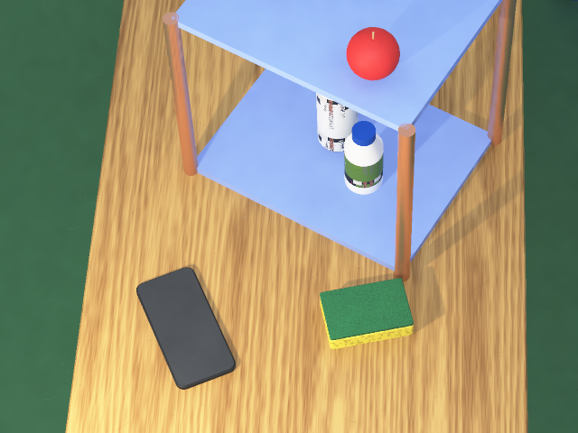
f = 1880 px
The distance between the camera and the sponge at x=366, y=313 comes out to 2.3 m.
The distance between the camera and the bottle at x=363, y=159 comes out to 2.4 m.
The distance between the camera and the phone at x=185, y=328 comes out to 2.3 m.
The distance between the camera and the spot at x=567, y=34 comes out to 3.7 m.
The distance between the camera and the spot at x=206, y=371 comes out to 2.3 m.
